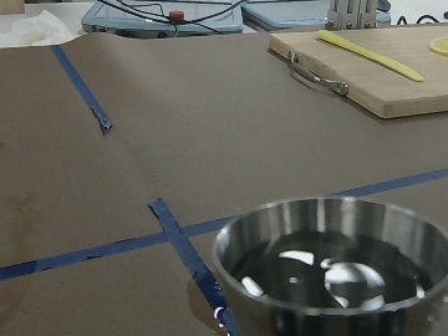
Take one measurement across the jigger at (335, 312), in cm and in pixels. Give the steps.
Real size ≈ 6.3 cm
Edge pixels: (232, 312), (436, 312)
Apparent size = 436 − 232 = 204 px
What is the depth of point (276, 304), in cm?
16.5
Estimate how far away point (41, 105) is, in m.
0.49
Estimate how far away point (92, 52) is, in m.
0.63
